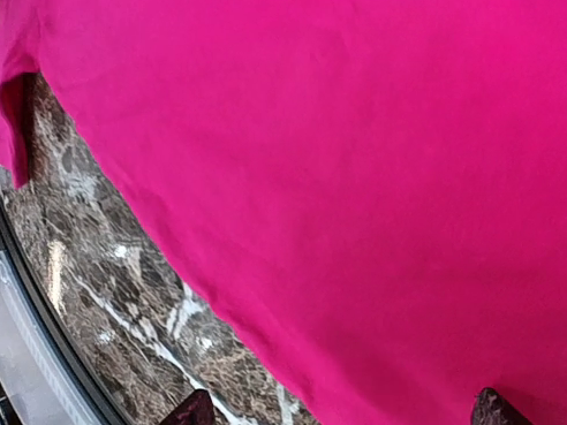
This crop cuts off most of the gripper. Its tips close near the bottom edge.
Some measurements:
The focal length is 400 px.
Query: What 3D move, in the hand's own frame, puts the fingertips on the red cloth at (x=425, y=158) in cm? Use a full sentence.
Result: The hand-frame displacement from the fingertips to the red cloth is 2.0 cm right, 5.8 cm up and 2.9 cm forward.
